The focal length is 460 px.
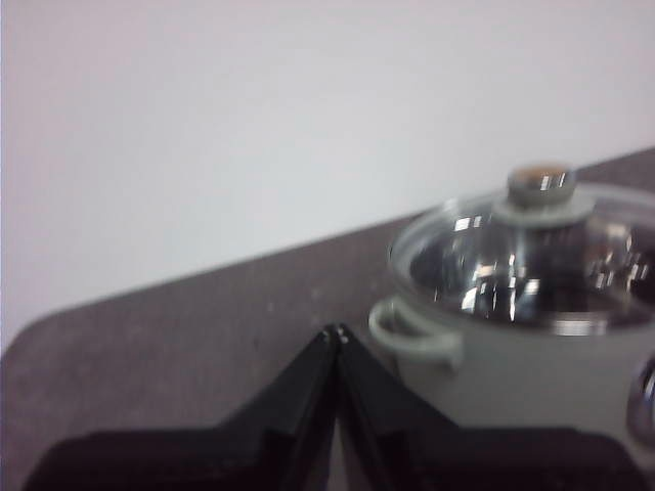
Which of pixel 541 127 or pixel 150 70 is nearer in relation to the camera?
pixel 150 70

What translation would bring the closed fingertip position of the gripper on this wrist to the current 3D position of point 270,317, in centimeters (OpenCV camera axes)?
(-8.4, 6.7, 47.2)

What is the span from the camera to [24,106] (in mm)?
648

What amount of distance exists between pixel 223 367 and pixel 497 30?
2.275 ft

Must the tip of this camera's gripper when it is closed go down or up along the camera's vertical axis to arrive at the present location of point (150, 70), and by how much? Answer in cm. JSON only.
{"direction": "up", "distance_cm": 28.1}

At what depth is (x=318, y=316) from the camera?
1.916 feet

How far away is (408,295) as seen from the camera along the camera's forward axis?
0.325m

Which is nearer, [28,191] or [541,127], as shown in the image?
[28,191]

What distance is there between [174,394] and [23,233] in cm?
40.5

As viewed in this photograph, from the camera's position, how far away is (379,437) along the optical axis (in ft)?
0.241

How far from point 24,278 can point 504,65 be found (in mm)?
864

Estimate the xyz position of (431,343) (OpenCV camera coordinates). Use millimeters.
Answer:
(61, 61, 293)

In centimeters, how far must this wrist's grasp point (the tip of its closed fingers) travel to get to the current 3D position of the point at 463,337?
17.8

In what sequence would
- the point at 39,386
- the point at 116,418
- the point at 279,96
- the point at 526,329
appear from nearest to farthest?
the point at 526,329, the point at 116,418, the point at 39,386, the point at 279,96

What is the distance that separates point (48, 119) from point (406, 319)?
61.1 centimetres

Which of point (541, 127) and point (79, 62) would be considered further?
point (541, 127)

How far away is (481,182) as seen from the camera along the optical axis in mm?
890

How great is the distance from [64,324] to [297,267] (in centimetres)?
35.9

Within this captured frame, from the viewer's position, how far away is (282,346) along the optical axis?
0.539 m

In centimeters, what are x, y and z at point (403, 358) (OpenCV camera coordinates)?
(5.4, 8.9, 36.6)

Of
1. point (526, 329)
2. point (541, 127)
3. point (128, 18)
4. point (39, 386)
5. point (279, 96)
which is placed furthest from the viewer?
point (541, 127)

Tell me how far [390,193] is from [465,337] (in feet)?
1.916

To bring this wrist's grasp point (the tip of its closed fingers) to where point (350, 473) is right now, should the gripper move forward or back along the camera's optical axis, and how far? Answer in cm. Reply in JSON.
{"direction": "back", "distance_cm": 2.8}

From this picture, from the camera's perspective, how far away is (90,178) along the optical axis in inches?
27.70

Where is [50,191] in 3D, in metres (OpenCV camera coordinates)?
(-0.423, -0.081, 0.695)

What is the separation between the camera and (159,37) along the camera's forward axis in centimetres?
66.1

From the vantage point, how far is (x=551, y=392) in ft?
0.893
